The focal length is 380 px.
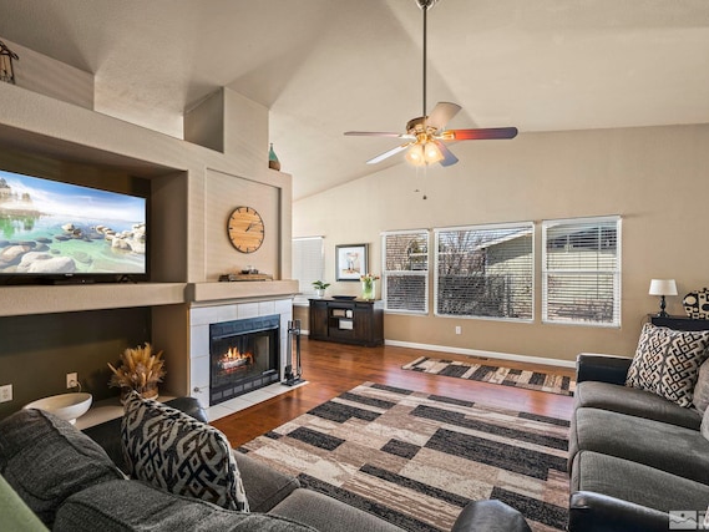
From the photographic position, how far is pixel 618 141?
4.82 metres

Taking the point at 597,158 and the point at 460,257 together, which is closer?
the point at 597,158

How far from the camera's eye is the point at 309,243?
7345 millimetres

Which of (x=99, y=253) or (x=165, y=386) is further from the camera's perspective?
(x=165, y=386)

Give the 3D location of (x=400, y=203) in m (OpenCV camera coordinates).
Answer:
(0.76, -1.04, 6.32)

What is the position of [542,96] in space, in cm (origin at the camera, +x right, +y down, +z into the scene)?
(198, -179, 404)

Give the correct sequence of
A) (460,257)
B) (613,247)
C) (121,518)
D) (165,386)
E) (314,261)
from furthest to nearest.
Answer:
(314,261) > (460,257) > (613,247) > (165,386) > (121,518)

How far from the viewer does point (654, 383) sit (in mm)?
2536

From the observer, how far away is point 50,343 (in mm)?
2954

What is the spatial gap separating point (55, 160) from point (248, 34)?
1795 millimetres

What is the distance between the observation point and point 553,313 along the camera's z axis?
5.22 metres

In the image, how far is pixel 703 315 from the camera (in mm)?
4300

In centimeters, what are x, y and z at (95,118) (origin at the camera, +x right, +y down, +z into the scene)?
(-185, -105, 266)

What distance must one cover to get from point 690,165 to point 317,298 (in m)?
5.49

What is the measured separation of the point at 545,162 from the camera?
5.22m

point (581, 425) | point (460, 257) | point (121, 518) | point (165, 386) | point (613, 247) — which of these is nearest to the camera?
point (121, 518)

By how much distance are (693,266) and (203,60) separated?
5634 mm

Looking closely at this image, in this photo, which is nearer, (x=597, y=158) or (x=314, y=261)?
(x=597, y=158)

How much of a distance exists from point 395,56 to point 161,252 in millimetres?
2808

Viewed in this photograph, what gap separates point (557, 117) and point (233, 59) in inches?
148

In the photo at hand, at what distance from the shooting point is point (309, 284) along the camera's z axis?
24.3 feet

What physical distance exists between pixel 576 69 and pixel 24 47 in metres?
4.41

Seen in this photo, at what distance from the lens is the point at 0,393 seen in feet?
8.78
